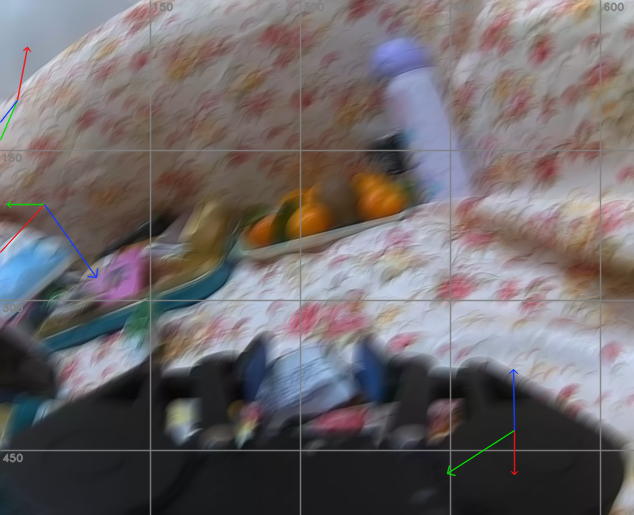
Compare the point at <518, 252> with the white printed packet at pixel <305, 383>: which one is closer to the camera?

The white printed packet at pixel <305, 383>, by the look of it.

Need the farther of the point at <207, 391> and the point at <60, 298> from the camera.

That would be the point at <60, 298>.

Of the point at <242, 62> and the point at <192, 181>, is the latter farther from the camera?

yes

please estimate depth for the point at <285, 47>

I'd say 12.5 inches.

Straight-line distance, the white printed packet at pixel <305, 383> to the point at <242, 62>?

Best guess: 13.9 inches.

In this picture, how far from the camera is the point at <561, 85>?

I'd say 6.3 inches.

